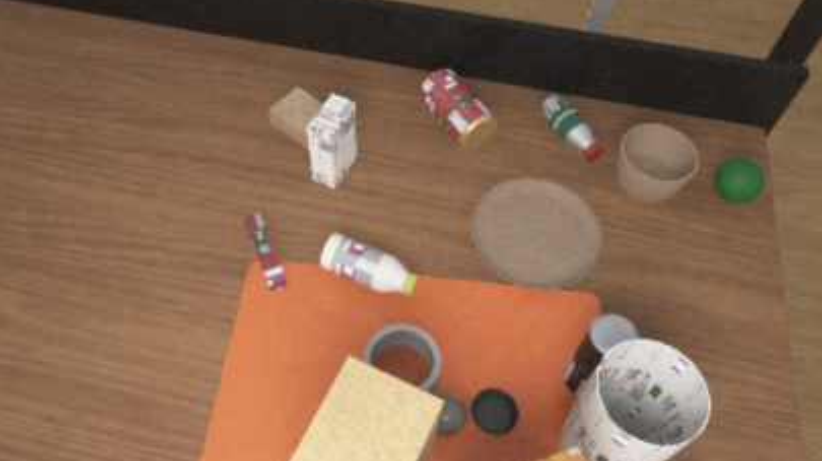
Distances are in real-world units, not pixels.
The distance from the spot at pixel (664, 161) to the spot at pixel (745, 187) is 122 millimetres.
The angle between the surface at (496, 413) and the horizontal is 1 degree.
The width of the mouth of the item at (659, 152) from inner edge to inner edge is 103 millimetres.
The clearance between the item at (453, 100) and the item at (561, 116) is 86 millimetres.
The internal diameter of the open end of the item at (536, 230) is 182 millimetres.
